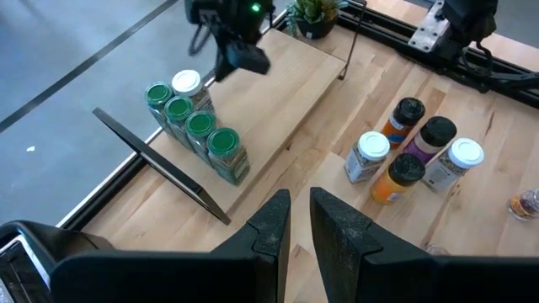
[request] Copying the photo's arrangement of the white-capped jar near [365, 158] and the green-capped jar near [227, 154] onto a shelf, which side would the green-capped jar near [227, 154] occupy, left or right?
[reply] Left.
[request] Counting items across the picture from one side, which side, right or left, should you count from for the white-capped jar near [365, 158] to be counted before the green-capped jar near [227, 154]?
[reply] Right.
